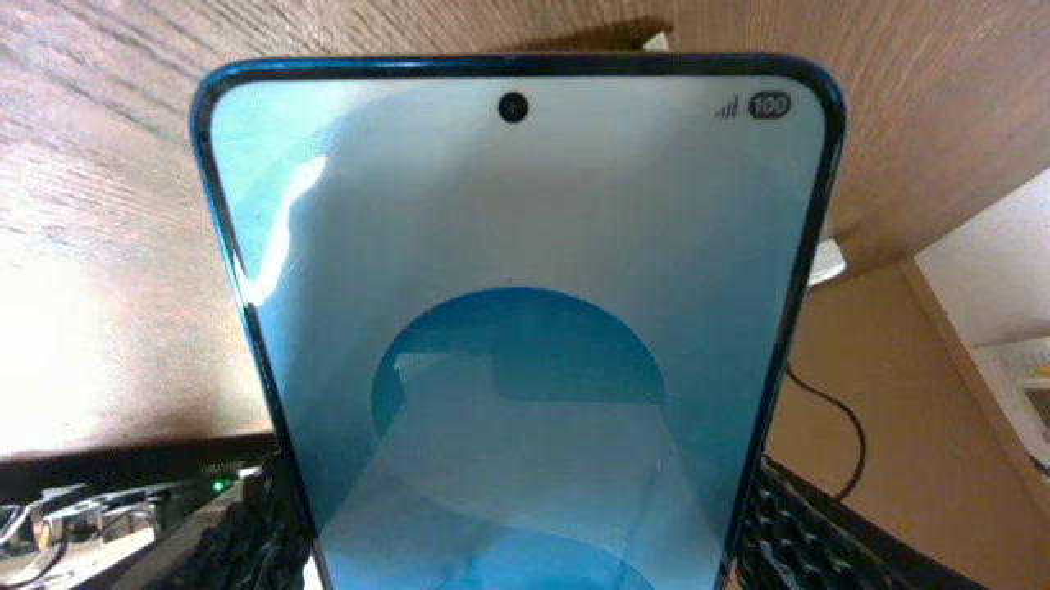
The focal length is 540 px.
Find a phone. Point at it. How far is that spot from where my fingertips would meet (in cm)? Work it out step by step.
Where the fingertips would meet: at (520, 484), depth ~ 9.5 cm
Phone: at (519, 223), depth ~ 6.8 cm
Ahead = object depth - fingertip depth = 6.8 - 9.5 = -2.7 cm
Right of the fingertips ~ 0.0 cm
Down from the fingertips ~ -4.3 cm
Straight-line distance = sqrt(ahead**2 + right**2 + down**2) = sqrt((-2.7)**2 + 0.0**2 + (-4.3)**2) = 5.1 cm
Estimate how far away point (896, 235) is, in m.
0.53
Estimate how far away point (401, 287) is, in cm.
7.2
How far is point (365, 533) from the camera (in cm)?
9.3
